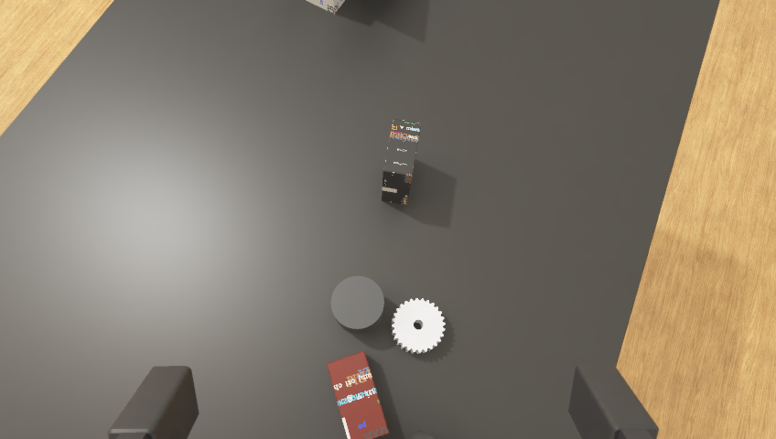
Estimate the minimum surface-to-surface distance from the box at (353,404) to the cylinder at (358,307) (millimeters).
17
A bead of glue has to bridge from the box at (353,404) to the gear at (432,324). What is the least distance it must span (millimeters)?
27
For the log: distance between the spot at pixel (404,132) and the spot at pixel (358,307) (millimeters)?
151
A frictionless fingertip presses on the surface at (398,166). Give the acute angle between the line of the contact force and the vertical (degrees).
0
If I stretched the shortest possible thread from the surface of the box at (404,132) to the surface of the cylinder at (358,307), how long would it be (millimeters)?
82
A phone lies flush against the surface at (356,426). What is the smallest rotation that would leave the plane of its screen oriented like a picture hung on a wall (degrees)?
90
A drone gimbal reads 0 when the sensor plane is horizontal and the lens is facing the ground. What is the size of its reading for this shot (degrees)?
19
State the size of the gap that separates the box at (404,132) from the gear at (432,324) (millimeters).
92
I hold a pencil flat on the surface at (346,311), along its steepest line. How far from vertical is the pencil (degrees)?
90
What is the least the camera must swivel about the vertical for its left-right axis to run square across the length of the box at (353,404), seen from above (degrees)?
23
